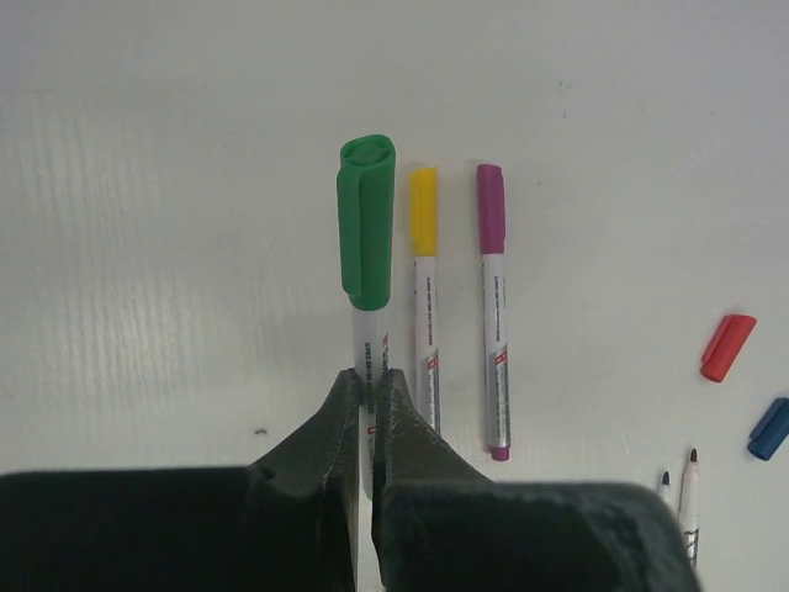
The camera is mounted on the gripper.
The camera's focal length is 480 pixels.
From the image, the width of the green pen cap at pixel [365, 178] is estimated at 1.3 cm.
The blue cap at pixel [760, 447] sits 27.4 cm from the camera.
Between the green pen cap at pixel [365, 178] and the yellow cap at pixel [425, 178], the one that comes first in depth is the green pen cap.
As the crow flies, the blue cap at pixel [760, 447] to the yellow cap at pixel [425, 178] is 24.8 cm.
